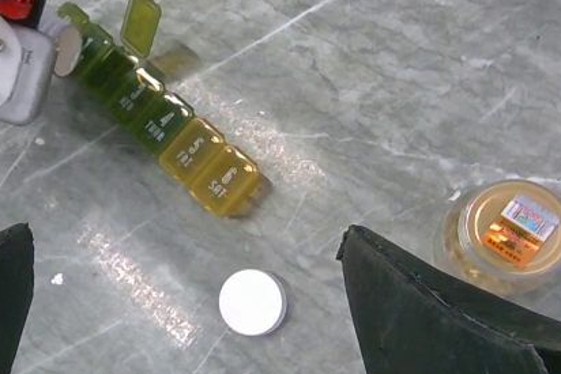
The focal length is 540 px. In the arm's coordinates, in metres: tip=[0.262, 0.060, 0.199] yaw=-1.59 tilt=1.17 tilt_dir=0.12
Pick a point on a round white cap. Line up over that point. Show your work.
Round white cap: pixel (252, 302)
Spot straight below the gripper: (298, 284)
Error right in the image ≈ -0.026 m
Error up in the image ≈ -0.011 m
Image right, in the arm's axes = (cos(yaw), sin(yaw)) = (cos(-1.59), sin(-1.59)) = (-0.019, -1.000)
Image up, in the arm's axes = (-sin(yaw), cos(yaw)) = (1.000, -0.019)
Move = error right × image right + error up × image up = -0.026 × (-0.019, -1.000) + (-0.011) × (1.000, -0.019) = (-0.011, 0.026) m
New position = tip + move = (0.262, 0.060) + (-0.011, 0.026) = (0.251, 0.086) m
Length of the move = √((-0.011)² + 0.026²) = 0.028 m
Already lined up (within 0.02 m)? 0.028 ≥ 0.02, so no
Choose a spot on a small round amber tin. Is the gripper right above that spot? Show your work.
Small round amber tin: pixel (508, 230)
Spot straight below the gripper: (298, 284)
Error right in the image ≈ 0.100 m
Error up in the image ≈ 0.013 m
Image right, in the arm's axes = (cos(yaw), sin(yaw)) = (cos(-1.59), sin(-1.59)) = (-0.019, -1.000)
Image up, in the arm's axes = (-sin(yaw), cos(yaw)) = (1.000, -0.019)
Move = error right × image right + error up × image up = 0.100 × (-0.019, -1.000) + 0.013 × (1.000, -0.019) = (0.011, -0.100) m
New position = tip + move = (0.262, 0.060) + (0.011, -0.100) = (0.273, -0.040) m
Length of the move = √(0.011² + (-0.100)²) = 0.101 m
Lined up (within 0.02 m)? 0.101 ≥ 0.02, so no
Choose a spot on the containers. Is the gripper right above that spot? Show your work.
Containers: pixel (160, 114)
Spot straight below the gripper: (298, 284)
Error right in the image ≈ -0.082 m
Error up in the image ≈ 0.108 m
Image right, in the arm's axes = (cos(yaw), sin(yaw)) = (cos(-1.59), sin(-1.59)) = (-0.019, -1.000)
Image up, in the arm's axes = (-sin(yaw), cos(yaw)) = (1.000, -0.019)
Move = error right × image right + error up × image up = -0.082 × (-0.019, -1.000) + 0.108 × (1.000, -0.019) = (0.110, 0.080) m
New position = tip + move = (0.262, 0.060) + (0.110, 0.080) = (0.372, 0.140) m
Length of the move = √(0.110² + 0.080²) = 0.136 m
Lined up (within 0.02 m)? 0.136 ≥ 0.02, so no
